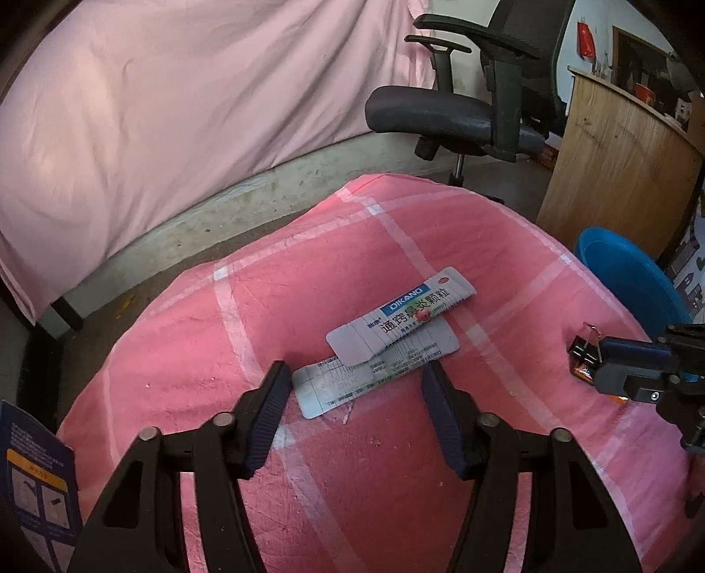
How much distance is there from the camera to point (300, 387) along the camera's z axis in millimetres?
109

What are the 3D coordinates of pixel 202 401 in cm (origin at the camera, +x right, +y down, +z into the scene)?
(-6.9, 4.7, 10.2)

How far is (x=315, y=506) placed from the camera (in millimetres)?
78

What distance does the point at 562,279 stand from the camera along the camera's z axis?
0.131m

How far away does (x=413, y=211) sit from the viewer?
6.48 inches

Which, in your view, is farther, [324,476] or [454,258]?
[454,258]

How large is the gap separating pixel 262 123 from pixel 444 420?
3.058 feet

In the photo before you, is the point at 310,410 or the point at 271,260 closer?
the point at 310,410

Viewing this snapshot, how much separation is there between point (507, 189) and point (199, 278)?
1.447 meters

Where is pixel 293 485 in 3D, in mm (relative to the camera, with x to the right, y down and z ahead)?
(-23, 72, 83)

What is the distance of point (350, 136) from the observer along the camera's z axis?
891 millimetres

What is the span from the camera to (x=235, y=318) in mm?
124

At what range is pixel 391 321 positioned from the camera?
0.123 m

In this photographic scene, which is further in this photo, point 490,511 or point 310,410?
point 310,410

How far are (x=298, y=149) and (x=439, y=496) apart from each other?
1.000 meters

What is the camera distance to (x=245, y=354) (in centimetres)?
11.5

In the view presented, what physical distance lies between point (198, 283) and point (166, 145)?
2.684 ft

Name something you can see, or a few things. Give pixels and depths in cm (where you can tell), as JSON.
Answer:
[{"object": "dark blue box", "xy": [37, 489]}, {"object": "pink checked cloth", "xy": [396, 485], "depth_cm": 8.4}, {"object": "printed sachet", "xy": [401, 320], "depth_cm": 12.3}, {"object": "plainer grey sachet", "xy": [374, 373], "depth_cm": 11.1}]
